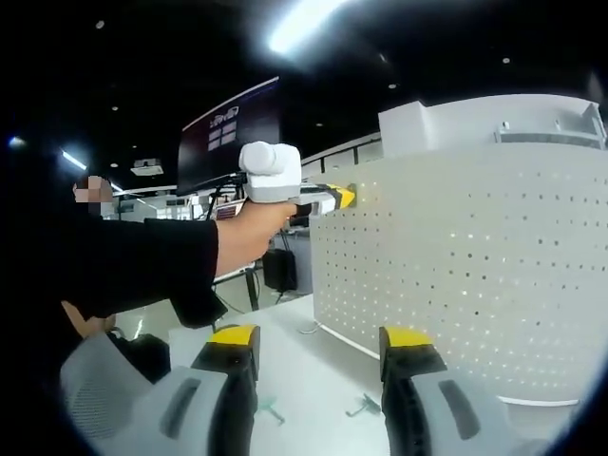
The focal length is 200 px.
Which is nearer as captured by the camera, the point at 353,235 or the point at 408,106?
the point at 353,235

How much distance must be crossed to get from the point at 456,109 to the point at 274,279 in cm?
346.1

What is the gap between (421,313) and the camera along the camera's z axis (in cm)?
26.1

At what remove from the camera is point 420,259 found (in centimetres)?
26.0

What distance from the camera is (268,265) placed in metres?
2.71

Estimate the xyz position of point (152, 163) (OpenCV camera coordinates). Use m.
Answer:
(-4.039, -1.712, 3.510)

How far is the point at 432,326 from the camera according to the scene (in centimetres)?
24.4

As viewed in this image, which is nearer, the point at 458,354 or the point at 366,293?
the point at 458,354

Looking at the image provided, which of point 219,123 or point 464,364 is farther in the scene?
point 219,123

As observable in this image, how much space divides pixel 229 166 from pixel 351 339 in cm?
64.1

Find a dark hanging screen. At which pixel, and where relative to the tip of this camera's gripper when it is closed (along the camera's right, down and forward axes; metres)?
(233,128), offset (-0.306, -0.427, 0.474)

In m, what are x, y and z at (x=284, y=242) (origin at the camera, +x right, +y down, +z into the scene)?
(-0.447, 0.137, 2.833)

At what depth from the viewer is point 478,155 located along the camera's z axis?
0.17m

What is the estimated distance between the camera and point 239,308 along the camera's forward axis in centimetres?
215.7

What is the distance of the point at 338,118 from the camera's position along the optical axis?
119.14 inches

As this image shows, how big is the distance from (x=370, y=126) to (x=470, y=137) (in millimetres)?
1884

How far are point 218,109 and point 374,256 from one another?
784 millimetres

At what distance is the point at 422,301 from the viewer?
26.0 cm
